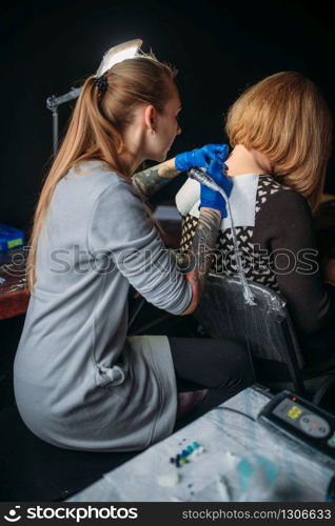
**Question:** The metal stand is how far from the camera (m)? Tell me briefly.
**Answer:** Somewhere near 2.3 m.

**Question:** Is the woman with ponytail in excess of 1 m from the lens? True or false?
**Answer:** true

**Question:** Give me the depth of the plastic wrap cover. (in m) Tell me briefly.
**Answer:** 1.8 m.

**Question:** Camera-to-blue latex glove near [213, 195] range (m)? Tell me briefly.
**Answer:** Depth: 1.8 m.

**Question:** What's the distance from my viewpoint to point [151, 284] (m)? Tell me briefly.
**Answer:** 1.6 m.

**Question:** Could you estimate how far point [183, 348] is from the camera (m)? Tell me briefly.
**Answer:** The depth is 1.8 m.

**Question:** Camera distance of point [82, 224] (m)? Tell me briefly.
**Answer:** Somewhere near 1.6 m.

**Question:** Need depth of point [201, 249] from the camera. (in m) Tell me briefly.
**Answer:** Depth: 1.7 m.

